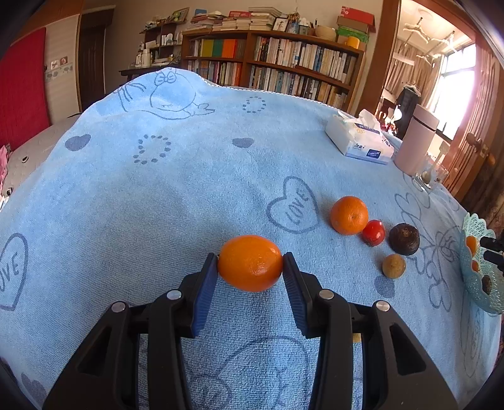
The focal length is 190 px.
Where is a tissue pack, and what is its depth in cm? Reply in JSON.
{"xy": [356, 137], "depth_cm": 28.0}
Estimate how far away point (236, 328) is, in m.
0.11
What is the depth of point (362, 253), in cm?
16.8
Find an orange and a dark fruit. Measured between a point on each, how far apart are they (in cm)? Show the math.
Orange: pixel (251, 262), depth ≈ 10.6 cm
Dark fruit: pixel (403, 237), depth ≈ 16.6 cm
Difference across the image ≈ 17.2 cm
Depth difference = 16.6 − 10.6 = 6.0 cm
Distance = √(difference across the image² + depth difference²) = √(17.2² + 6.0²) = 18.2 cm
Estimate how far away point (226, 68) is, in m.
1.33
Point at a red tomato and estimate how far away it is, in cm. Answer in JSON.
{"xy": [373, 234], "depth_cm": 16.6}
